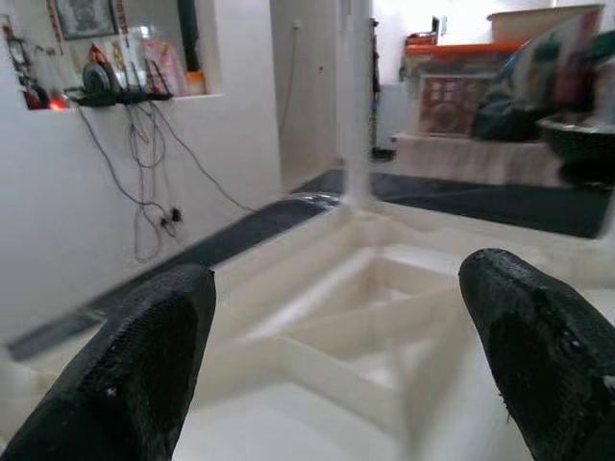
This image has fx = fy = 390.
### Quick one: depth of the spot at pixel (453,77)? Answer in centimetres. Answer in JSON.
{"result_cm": 114.8}

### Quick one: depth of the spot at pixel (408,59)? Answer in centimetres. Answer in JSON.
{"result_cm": 119.2}

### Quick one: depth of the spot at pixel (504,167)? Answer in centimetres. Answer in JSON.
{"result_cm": 115.6}

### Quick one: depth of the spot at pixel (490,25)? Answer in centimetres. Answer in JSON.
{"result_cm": 113.4}

